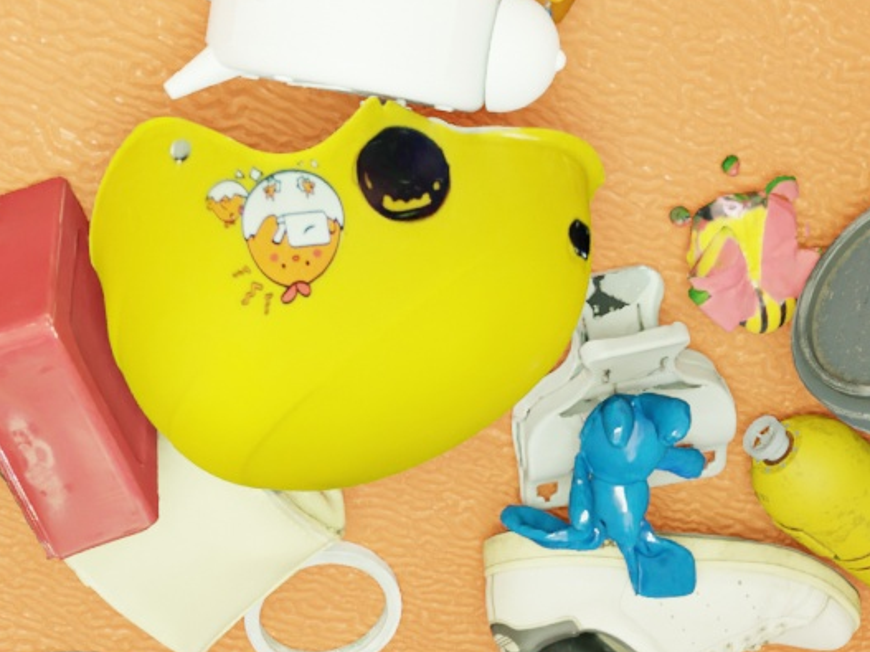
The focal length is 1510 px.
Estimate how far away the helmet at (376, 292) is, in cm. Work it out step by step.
Endpoints: (91, 267), (590, 267)
Actual size ≈ 22.6 cm
Size in pixels = 590 - 91 = 499 px
Depth = focal length * actual size / size in pixels = 1510 * 22.6 / 499 = 68.4 cm
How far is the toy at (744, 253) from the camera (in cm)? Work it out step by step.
Endpoints: (730, 193), (770, 332)
Actual size ≈ 7.8 cm
Size in pixels = sqrt((770 - 730)^2 + (332 - 193)^2) = 145 px
Depth = focal length * actual size / size in pixels = 1510 * 7.8 / 145 = 81.2 cm
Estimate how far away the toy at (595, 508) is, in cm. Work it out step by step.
Endpoints: (504, 525), (688, 405)
Actual size ≈ 11.5 cm
Size in pixels = sqrt((688 - 504)^2 + (525 - 405)^2) = 220 px
Depth = focal length * actual size / size in pixels = 1510 * 11.5 / 220 = 78.9 cm
